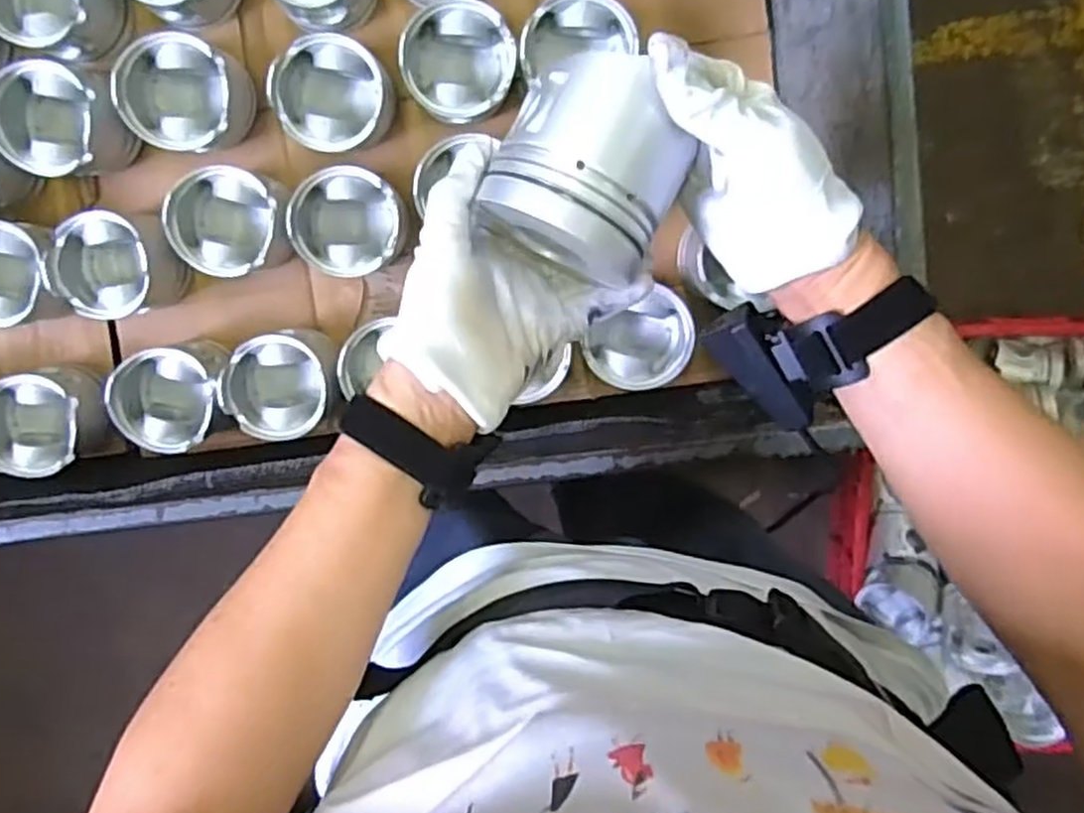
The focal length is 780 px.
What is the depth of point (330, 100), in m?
0.64
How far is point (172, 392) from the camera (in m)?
0.68
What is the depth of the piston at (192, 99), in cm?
67.5
